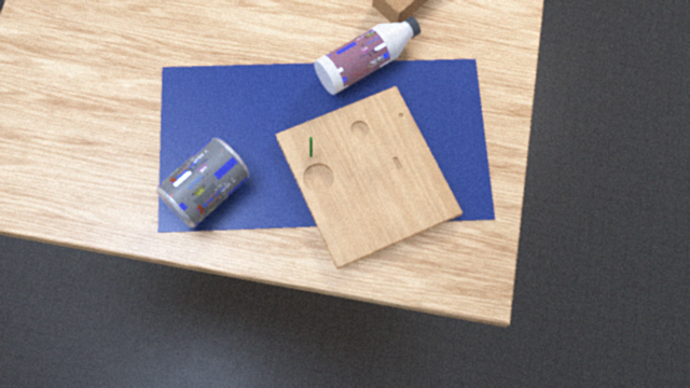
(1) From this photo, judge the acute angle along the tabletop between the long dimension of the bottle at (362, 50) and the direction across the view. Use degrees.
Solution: 34°.
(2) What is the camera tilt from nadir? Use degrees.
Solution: 19°.
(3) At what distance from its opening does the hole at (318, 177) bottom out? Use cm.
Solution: 0.7 cm.
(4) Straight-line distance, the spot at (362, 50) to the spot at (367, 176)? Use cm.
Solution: 18.5 cm.
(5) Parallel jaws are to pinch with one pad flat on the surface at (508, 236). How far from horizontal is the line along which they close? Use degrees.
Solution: 90°.
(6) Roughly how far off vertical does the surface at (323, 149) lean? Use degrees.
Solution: 90°.
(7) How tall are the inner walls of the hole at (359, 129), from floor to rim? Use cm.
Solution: 0.6 cm.
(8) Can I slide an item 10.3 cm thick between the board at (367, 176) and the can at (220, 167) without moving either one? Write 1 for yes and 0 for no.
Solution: 0
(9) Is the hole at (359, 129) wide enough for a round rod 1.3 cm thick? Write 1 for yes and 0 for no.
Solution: 1
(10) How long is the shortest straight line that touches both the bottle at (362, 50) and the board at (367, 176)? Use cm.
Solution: 2.3 cm.
